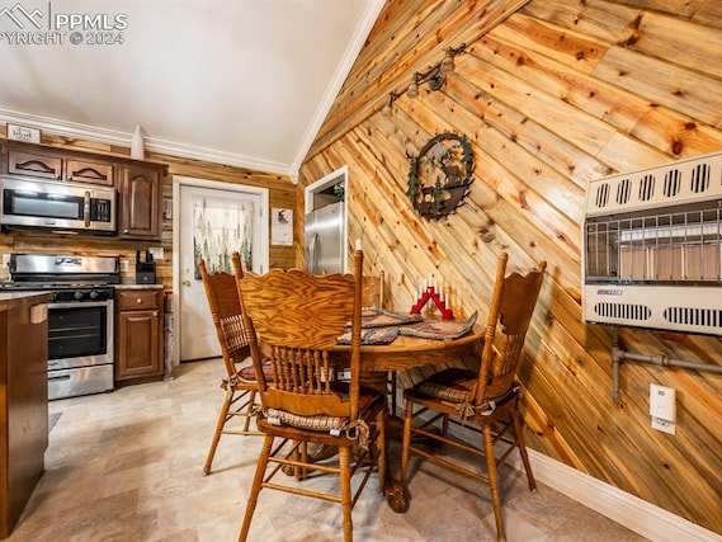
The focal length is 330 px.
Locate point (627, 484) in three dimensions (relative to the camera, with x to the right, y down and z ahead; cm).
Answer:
(115, 92, 139)

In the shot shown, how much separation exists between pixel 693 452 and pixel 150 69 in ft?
14.5

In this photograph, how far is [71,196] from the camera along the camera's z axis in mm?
3154

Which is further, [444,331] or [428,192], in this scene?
[428,192]

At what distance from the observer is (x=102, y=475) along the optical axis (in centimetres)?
180

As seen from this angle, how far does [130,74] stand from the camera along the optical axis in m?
3.08

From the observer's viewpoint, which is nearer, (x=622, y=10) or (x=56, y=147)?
(x=622, y=10)

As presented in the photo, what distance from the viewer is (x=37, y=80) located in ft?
9.85

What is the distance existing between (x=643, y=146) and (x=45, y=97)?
4.54 meters

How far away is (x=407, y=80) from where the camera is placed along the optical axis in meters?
2.60

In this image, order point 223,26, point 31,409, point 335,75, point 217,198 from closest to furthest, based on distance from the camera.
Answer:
point 31,409 → point 223,26 → point 335,75 → point 217,198

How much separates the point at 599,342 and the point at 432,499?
107cm

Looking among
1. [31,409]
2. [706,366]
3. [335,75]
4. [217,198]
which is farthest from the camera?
[217,198]

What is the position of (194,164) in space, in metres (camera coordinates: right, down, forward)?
(-1.95, -1.26, 4.01)

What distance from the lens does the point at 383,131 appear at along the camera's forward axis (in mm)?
2861

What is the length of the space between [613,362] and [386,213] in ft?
6.22

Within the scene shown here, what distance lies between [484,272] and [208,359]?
3491 mm

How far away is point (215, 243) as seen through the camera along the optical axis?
13.7 ft

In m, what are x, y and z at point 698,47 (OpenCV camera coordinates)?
(1.27, -0.84, 1.19)

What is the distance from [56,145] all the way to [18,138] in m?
0.25

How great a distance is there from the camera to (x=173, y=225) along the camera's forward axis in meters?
3.85

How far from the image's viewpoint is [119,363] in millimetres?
3136

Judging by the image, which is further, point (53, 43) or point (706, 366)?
point (53, 43)
